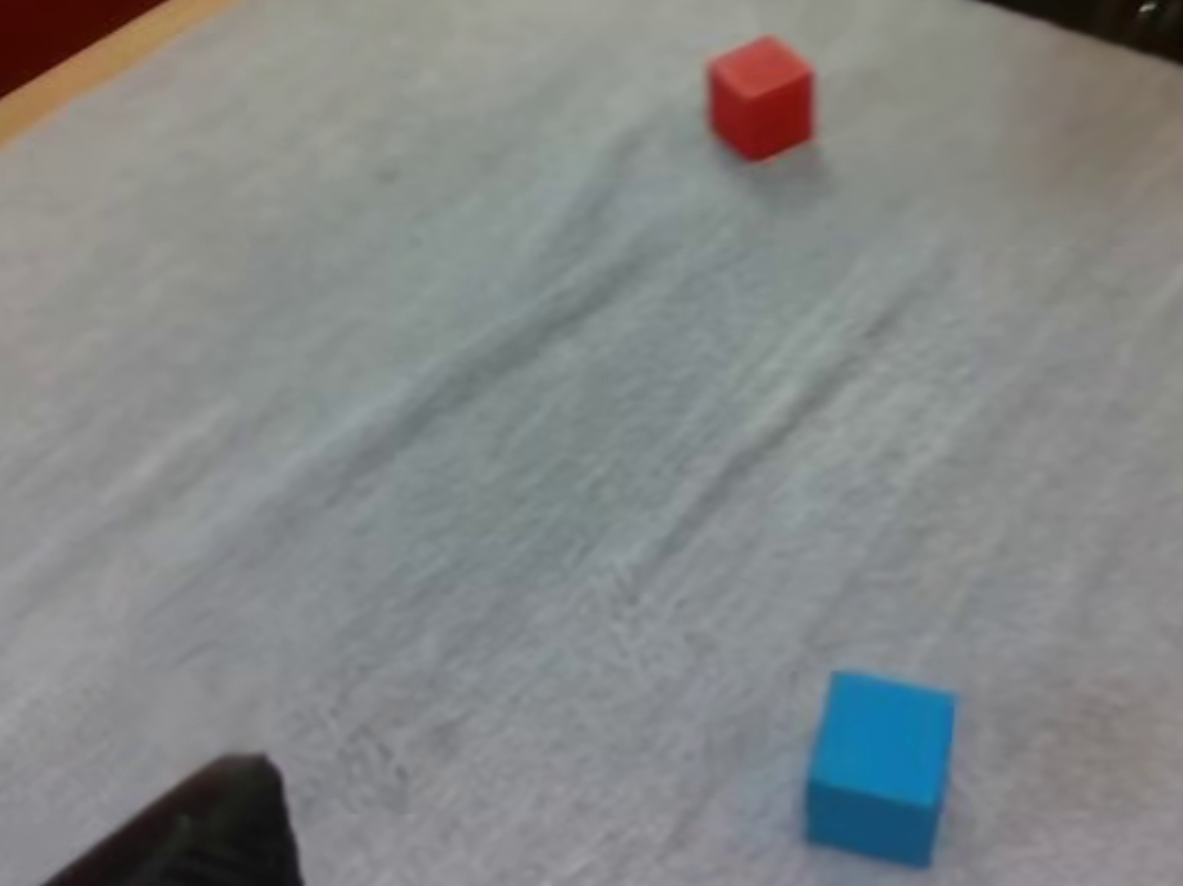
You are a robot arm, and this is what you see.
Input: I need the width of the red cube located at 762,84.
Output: 0.042 metres
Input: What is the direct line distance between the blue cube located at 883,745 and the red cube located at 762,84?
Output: 0.259 metres
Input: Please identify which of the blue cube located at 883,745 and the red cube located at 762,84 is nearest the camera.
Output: the blue cube
